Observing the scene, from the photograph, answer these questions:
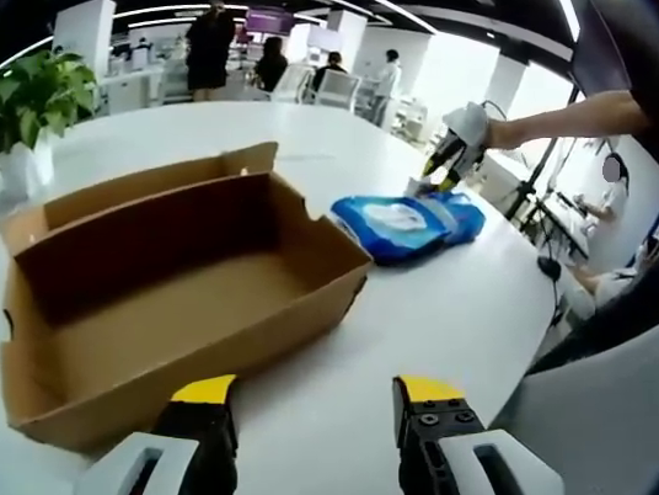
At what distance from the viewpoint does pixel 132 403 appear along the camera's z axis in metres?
0.10

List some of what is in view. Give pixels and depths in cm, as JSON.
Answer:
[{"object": "shoe box", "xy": [161, 285], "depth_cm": 22.5}, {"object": "white table", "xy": [459, 328], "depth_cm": 29.0}]

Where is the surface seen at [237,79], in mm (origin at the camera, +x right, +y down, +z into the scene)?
(-969, -1857, 2289)

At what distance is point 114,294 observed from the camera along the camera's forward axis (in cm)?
19.7

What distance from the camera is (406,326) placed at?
27.3 centimetres

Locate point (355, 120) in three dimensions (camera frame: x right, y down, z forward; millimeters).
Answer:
(116, -543, 1014)

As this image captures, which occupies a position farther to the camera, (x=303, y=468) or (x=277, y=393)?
(x=277, y=393)

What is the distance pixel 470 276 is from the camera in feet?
1.25

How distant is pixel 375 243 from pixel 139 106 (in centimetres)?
310.6

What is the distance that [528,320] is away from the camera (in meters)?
0.34

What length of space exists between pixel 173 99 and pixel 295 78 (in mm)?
1400

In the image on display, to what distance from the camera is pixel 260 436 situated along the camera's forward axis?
0.510 ft

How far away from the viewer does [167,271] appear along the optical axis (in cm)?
24.0

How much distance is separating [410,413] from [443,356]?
0.21 metres

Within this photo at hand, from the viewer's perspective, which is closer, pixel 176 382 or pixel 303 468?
pixel 176 382

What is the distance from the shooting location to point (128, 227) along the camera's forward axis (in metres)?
0.19

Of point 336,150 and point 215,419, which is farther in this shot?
point 336,150

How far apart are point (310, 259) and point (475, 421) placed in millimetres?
212
